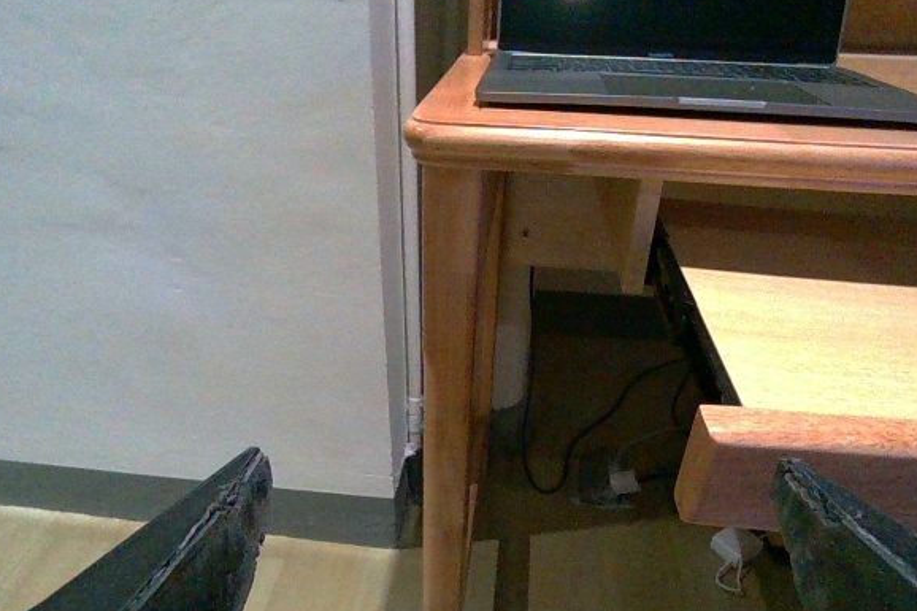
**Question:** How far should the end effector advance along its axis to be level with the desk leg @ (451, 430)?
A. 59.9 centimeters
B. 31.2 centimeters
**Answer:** B.

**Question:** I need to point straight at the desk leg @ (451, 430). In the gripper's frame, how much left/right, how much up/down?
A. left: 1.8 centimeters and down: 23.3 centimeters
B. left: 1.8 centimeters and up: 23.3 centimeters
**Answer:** A.

